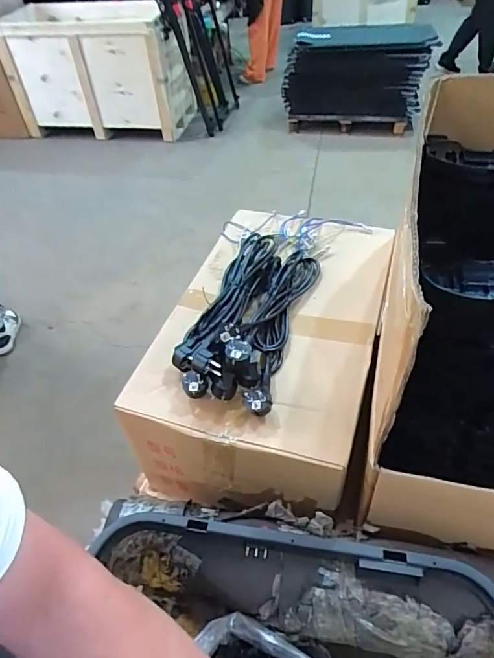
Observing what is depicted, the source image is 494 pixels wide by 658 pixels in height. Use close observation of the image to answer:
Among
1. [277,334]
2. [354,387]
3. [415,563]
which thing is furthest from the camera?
[277,334]

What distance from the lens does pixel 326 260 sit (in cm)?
87.1

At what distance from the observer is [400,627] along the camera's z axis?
51.7cm

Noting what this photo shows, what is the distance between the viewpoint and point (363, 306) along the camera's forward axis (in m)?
0.767

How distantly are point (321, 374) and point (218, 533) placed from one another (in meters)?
0.269

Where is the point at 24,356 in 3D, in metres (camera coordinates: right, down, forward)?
(-1.006, 0.125, 2.082)

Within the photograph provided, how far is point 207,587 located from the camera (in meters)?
0.591

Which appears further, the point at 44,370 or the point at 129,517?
the point at 44,370

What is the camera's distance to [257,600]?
0.568 metres

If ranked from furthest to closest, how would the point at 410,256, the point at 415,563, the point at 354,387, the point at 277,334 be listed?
the point at 277,334
the point at 354,387
the point at 415,563
the point at 410,256

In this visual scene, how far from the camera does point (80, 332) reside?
2159 mm

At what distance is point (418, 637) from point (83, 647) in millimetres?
365

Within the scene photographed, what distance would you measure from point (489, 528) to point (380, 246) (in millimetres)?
511

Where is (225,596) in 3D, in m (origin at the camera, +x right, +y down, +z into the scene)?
(-0.027, 0.340, 0.583)

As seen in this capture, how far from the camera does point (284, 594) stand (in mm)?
551

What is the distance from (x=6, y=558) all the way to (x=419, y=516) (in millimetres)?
477

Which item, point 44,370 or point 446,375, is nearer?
point 446,375

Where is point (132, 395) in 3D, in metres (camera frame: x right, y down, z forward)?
(-0.167, 0.097, 0.670)

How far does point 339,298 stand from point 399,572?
16.94 inches

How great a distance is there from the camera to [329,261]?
869 mm

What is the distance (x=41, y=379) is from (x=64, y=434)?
0.957 feet

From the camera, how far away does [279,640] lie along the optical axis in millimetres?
552
